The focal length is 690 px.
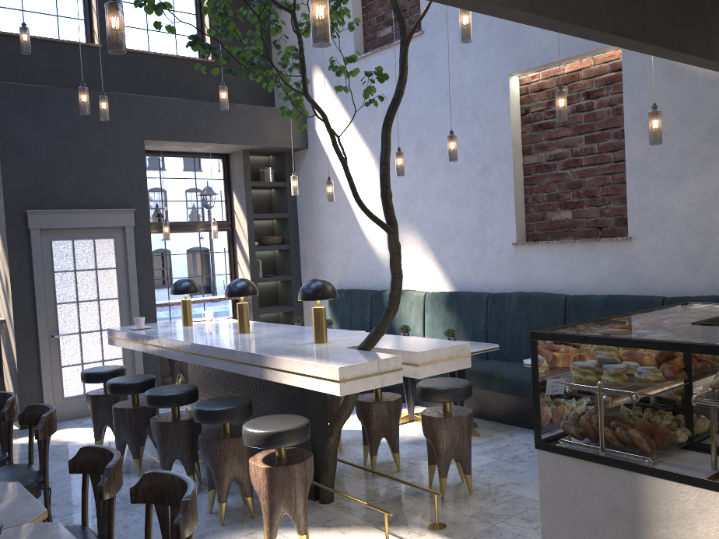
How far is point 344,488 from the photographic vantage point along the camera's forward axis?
4744 mm

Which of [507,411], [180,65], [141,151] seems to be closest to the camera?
[507,411]

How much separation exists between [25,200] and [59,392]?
2017mm

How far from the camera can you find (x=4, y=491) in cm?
277

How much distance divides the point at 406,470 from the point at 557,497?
2573 mm

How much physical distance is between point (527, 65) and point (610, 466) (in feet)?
15.8

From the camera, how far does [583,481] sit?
248 centimetres

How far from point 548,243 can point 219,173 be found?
4732mm

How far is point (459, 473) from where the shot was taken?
471 centimetres

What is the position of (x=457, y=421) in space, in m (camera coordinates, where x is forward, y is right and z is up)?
(4.40, 0.62, -0.98)

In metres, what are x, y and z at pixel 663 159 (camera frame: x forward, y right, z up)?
(5.46, 2.39, 0.86)

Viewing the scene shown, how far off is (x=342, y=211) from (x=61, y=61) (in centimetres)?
371

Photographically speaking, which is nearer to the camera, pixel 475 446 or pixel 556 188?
pixel 475 446

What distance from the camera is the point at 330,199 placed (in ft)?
23.9

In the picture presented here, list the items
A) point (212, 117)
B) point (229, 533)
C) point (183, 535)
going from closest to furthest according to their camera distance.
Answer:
point (183, 535) → point (229, 533) → point (212, 117)

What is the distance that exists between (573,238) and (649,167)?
988 mm

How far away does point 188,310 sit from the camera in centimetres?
600

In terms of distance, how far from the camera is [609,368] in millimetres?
2370

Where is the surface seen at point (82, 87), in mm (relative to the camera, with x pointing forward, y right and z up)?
(5680, -2281, 1497)

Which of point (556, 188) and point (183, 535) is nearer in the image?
point (183, 535)

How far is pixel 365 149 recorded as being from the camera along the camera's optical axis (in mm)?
8291

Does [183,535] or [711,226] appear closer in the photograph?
[183,535]

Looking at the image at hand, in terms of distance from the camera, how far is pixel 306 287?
14.4 feet
